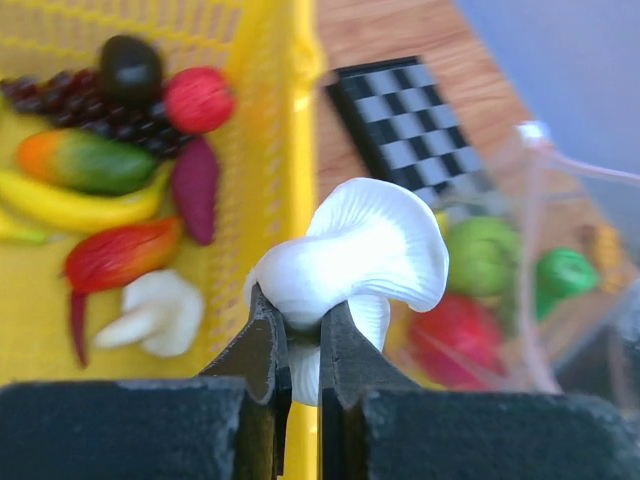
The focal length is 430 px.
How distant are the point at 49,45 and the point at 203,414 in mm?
492

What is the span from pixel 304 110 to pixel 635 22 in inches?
25.34

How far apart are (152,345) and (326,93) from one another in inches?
15.81

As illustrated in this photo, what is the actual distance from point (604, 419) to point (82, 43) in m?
0.492

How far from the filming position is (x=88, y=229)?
15.95 inches

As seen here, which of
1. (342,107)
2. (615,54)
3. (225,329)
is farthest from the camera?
(615,54)

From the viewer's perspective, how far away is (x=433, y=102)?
62.0cm

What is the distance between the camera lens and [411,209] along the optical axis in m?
0.135

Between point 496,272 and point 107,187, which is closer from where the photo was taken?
point 496,272

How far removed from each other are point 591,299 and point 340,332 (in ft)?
0.800

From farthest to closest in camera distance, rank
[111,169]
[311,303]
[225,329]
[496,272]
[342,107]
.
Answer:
[342,107], [111,169], [225,329], [496,272], [311,303]

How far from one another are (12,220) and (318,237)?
389 millimetres

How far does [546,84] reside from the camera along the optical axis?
77.8cm

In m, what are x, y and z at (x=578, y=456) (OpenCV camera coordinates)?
(0.019, 0.016, 0.031)

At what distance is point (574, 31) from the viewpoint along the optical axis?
0.709 meters

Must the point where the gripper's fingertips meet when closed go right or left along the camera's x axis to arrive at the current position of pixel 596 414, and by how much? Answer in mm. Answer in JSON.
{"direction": "right", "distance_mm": 26}

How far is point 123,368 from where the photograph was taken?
394 mm

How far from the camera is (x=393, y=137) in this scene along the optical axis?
570mm

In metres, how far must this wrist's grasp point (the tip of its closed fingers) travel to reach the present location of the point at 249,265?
0.182

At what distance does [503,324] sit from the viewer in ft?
1.057

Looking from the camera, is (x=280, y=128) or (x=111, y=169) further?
(x=111, y=169)

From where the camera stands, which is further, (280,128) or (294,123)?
(280,128)

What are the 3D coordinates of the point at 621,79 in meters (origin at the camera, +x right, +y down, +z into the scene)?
(0.475, -0.253, 0.687)

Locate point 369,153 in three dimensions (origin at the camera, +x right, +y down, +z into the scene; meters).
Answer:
(0.064, -0.112, 0.563)

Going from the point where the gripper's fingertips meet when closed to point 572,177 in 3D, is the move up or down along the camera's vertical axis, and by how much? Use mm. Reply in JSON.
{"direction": "up", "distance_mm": 55}

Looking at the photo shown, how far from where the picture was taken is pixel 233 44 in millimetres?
417

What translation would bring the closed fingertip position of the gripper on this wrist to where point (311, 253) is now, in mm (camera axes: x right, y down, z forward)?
(2, -15, -30)
